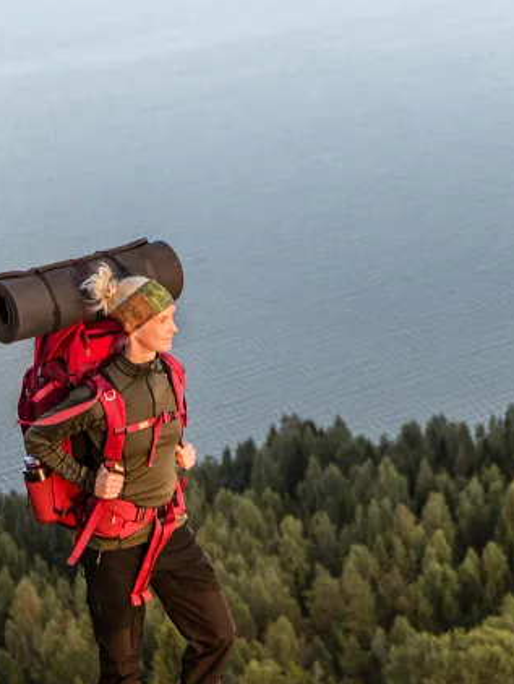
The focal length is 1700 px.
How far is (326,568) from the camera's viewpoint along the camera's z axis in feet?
220

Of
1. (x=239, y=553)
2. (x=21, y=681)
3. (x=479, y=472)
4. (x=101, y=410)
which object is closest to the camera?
(x=101, y=410)

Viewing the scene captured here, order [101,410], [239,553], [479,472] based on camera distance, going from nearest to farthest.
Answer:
[101,410] → [239,553] → [479,472]

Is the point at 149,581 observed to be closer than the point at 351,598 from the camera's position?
Yes

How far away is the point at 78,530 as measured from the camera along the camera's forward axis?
37.4 feet

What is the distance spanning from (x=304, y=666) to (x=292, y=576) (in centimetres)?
866

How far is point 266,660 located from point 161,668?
4687 mm

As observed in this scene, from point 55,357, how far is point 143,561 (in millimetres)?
1550

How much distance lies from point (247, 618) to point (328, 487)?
63.0ft

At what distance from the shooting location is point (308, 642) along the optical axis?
59.4m

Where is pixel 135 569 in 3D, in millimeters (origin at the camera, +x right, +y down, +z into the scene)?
(-827, 1547, 11493)

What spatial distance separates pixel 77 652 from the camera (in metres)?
55.4

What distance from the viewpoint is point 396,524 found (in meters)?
67.8

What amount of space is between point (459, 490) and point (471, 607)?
1381 cm

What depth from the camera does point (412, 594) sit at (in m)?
61.4

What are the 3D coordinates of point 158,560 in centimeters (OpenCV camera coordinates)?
(-68, 149, 1160)

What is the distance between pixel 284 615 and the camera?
59.2 metres

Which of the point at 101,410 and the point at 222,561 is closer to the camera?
the point at 101,410

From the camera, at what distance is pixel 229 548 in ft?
216

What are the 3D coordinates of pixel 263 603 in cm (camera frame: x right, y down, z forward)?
(22, 922, 5938)

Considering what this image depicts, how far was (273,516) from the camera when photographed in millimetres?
72466

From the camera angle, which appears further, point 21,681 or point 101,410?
point 21,681

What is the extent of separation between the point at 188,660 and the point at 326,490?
63553 mm
